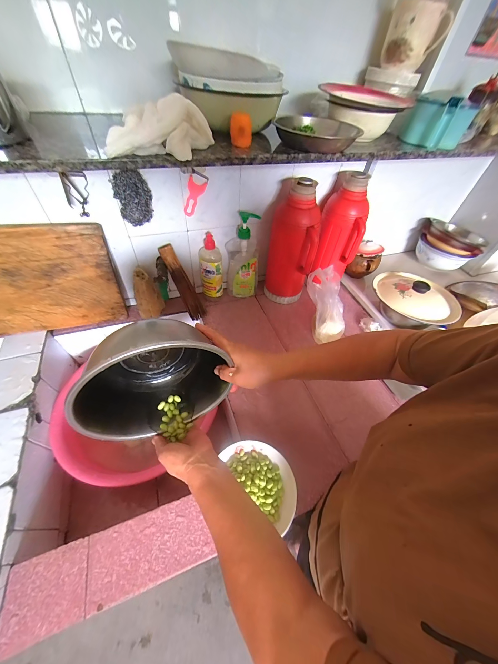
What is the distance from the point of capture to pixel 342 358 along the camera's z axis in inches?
14.91

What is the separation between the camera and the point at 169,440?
1.414 feet

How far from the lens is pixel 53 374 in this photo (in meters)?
0.664

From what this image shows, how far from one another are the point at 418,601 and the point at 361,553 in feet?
0.199

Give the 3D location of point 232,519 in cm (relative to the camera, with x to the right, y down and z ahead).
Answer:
(-2.0, 23.6, 30.2)

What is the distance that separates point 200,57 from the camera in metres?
0.366

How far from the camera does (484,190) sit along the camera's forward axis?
0.893 m

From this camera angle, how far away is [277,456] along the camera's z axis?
0.502 metres

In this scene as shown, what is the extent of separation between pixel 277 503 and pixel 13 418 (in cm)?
57.5

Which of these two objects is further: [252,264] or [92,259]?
[252,264]

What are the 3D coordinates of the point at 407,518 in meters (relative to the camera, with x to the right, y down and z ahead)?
(0.133, 0.157, 0.202)

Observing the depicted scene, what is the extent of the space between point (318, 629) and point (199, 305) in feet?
2.187

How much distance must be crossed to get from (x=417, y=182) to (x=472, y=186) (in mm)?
269

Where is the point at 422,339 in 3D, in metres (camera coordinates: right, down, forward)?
(0.244, 0.010, 0.337)

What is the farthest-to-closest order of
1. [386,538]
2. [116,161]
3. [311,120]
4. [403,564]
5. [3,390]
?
[3,390] → [311,120] → [116,161] → [386,538] → [403,564]

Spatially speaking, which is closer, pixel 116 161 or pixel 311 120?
pixel 116 161

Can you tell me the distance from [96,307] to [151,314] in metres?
0.144

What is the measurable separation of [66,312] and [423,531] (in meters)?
0.805

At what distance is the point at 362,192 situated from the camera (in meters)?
0.670

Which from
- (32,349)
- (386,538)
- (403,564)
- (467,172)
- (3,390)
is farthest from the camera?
(467,172)

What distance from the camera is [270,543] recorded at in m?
0.289

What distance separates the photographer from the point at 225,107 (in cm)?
41.8

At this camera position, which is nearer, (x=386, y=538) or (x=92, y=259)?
(x=386, y=538)
